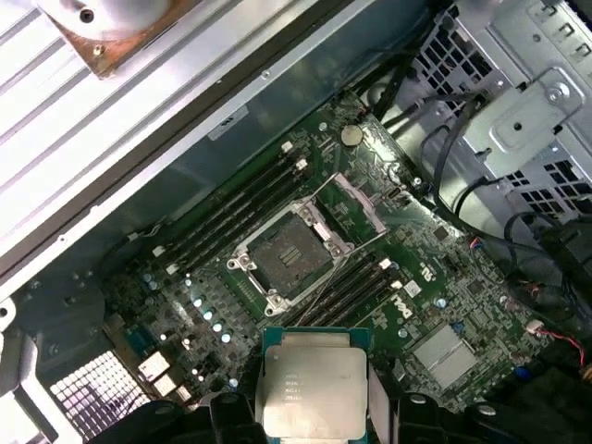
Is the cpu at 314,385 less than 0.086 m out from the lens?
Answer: no
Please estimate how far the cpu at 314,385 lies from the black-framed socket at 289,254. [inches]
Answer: 7.6 in
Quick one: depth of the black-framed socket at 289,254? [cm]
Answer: 33.9 cm
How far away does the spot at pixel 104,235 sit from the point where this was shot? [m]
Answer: 0.250 m
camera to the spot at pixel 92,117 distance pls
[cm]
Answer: 36.6 cm
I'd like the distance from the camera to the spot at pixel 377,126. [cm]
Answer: 34.4 cm
